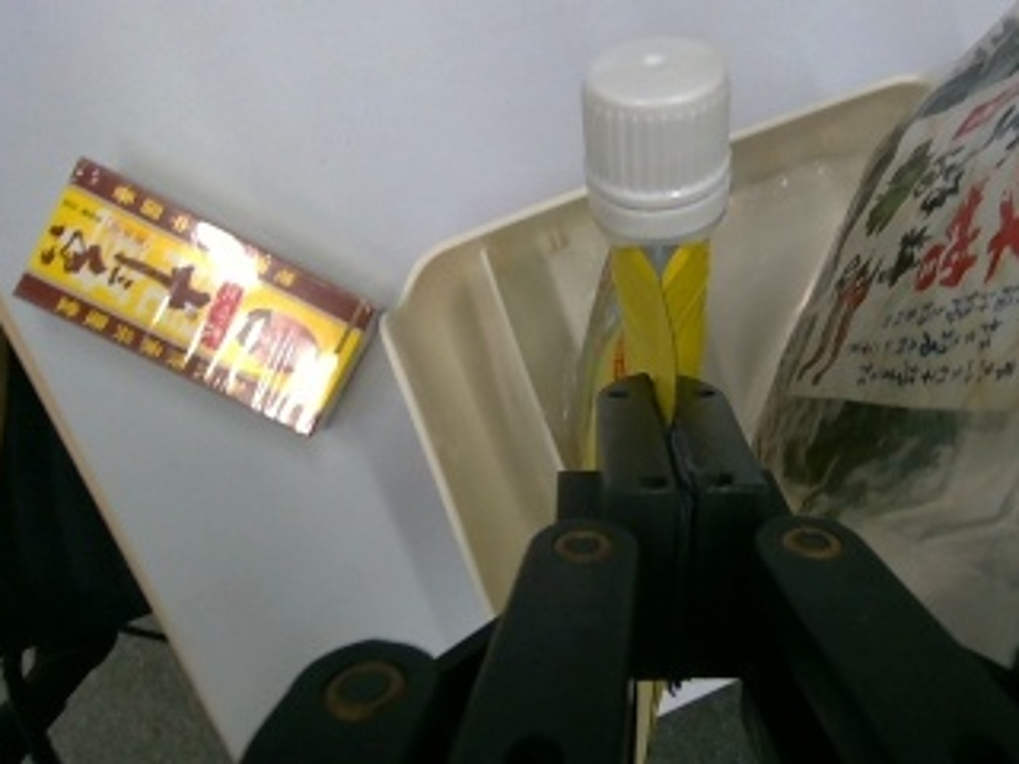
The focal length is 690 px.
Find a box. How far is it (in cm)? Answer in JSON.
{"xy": [144, 275], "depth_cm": 26.2}
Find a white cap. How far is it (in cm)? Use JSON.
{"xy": [686, 170], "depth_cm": 9.1}
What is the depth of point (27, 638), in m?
0.399
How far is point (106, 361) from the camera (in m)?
0.287
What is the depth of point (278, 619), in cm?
30.7
